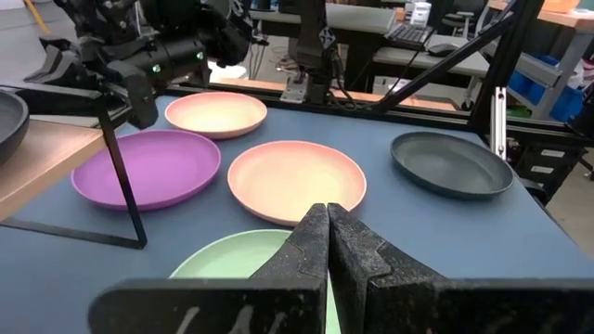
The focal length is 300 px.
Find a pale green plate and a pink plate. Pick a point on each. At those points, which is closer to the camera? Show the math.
Pale green plate: pixel (232, 258), depth ~ 31.1 cm
Pink plate: pixel (219, 115), depth ~ 62.6 cm
Compare the depths: 31.1 < 62.6
Answer: pale green plate
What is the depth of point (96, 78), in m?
0.277
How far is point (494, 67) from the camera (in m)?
0.604
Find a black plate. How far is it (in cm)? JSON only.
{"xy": [446, 163], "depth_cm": 53.3}
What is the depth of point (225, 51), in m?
0.385
